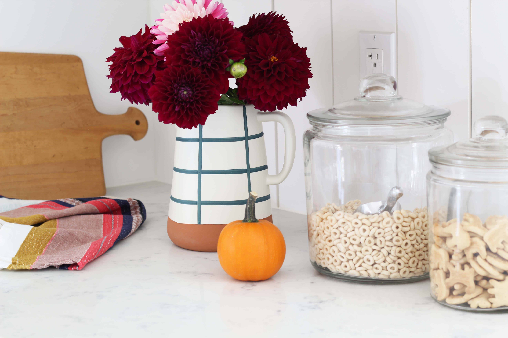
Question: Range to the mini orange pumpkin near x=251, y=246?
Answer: around 937 millimetres

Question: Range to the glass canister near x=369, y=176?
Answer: around 975 millimetres

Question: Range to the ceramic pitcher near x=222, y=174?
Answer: around 1059 millimetres

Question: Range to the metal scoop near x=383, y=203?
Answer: around 963 millimetres

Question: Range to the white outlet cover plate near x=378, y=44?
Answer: around 1113 millimetres

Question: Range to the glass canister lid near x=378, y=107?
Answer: around 944 millimetres

